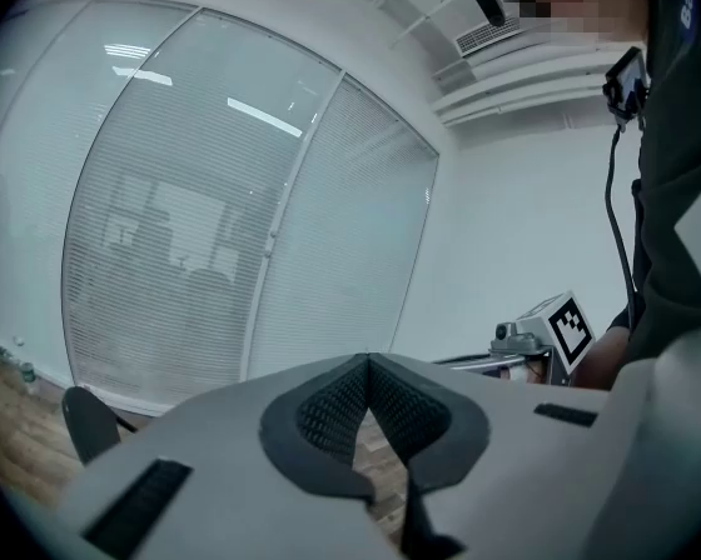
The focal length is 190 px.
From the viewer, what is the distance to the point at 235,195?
831 mm

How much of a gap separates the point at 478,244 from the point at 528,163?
0.855m

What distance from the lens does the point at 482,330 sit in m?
1.208

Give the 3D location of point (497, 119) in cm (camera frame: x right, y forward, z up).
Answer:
(144.8, 118.2, 159.4)

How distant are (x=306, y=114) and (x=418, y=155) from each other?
94.0 centimetres

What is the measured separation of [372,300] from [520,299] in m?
1.067

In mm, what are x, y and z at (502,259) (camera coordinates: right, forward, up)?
(1134, 1165, 138)

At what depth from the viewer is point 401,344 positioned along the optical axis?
158.7 cm

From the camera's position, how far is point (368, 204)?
1.194 m

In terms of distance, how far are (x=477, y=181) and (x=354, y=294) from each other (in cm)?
147.4

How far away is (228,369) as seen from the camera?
3.202 feet

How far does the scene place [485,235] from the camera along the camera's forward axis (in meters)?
1.284

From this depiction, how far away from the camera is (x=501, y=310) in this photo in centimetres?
112.9

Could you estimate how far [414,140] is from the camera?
4.141ft

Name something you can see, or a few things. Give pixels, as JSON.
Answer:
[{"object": "window blinds", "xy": [192, 233]}]

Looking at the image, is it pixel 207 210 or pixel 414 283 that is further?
pixel 414 283

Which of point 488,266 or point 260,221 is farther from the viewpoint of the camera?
point 488,266
